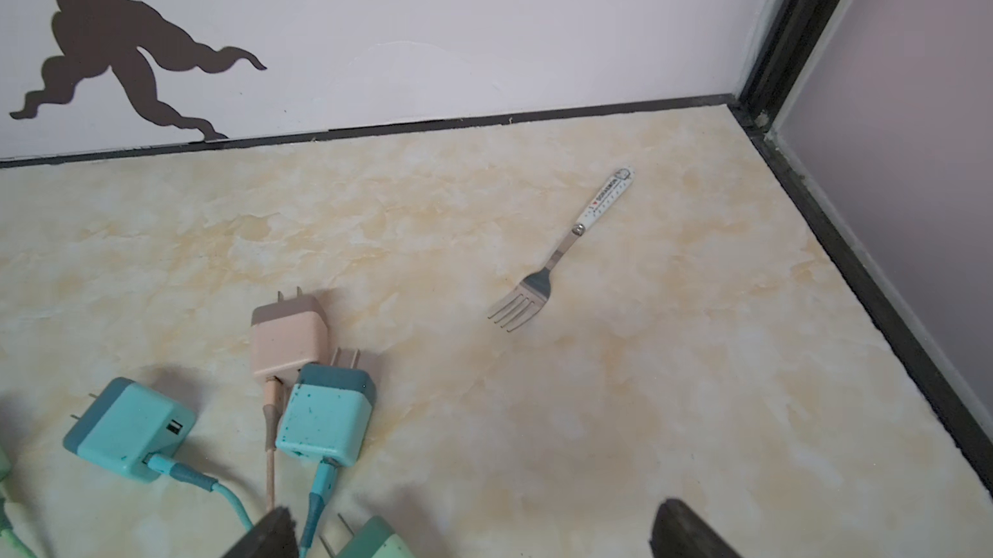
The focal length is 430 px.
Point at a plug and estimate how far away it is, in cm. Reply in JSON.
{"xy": [133, 423], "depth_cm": 23.7}
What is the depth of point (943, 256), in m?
0.296
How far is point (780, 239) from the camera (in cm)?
31.4
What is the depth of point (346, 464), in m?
0.231
